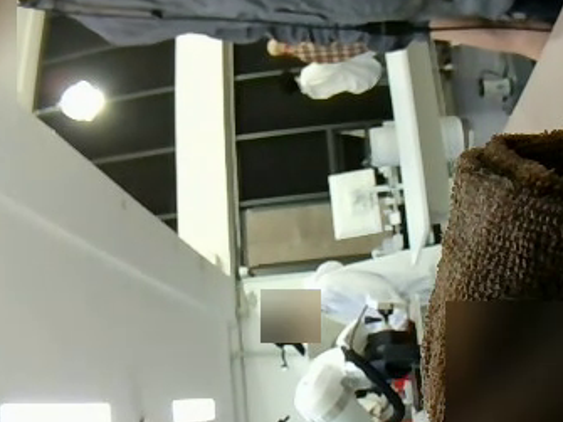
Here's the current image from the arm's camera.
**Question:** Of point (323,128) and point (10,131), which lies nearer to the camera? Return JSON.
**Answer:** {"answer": "point (10,131)"}

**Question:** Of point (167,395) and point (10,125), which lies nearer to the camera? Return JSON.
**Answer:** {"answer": "point (10,125)"}

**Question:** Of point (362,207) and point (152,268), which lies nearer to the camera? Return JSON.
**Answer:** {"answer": "point (152,268)"}

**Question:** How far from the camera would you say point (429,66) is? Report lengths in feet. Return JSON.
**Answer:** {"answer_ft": 6.6}

